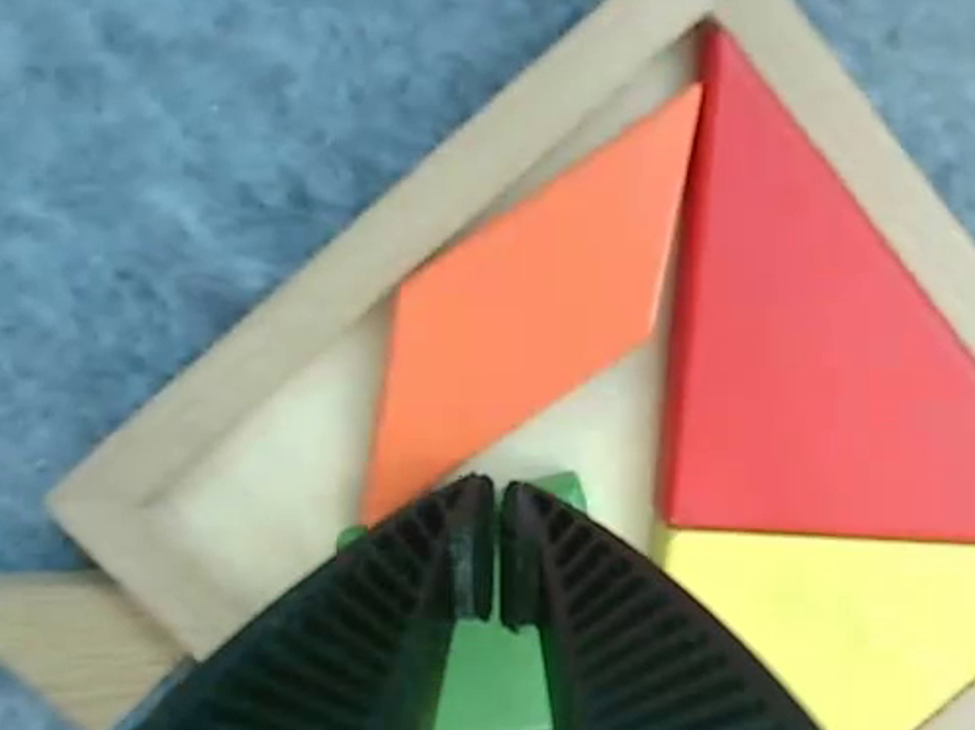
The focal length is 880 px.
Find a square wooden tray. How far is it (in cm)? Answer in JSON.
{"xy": [410, 237], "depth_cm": 12.0}
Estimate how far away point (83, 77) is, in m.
0.12
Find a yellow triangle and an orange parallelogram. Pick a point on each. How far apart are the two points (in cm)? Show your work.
Yellow triangle: at (858, 619), depth ≈ 13.3 cm
Orange parallelogram: at (525, 308), depth ≈ 12.1 cm
Difference in the image plane ≈ 6.8 cm
Depth difference = 13.3 - 12.1 = 1.2 cm
Distance = √(difference in the image plane² + depth difference²) = √(6.8² + 1.2²) = 6.9 cm
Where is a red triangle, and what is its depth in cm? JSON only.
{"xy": [819, 376], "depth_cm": 12.7}
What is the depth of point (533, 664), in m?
0.12
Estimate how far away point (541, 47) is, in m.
0.13
